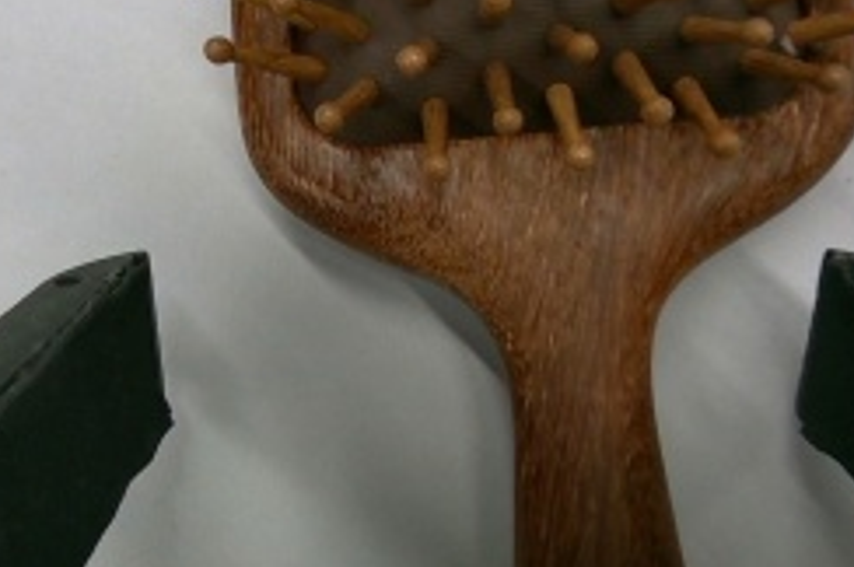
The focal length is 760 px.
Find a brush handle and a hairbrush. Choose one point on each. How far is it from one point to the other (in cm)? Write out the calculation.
Brush handle: at (600, 561), depth ≈ 8.5 cm
Hairbrush: at (554, 19), depth ≈ 8.9 cm
Difference in the image plane ≈ 6.2 cm
Depth difference = 8.9 - 8.5 = 0.4 cm
Straight-line distance = sqrt(difference in the image plane^2 + depth difference^2) = sqrt(6.2^2 + 0.4^2) = 6.2 cm
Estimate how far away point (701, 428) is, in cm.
10.3
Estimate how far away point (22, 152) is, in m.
0.12
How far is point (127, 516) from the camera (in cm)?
10.4
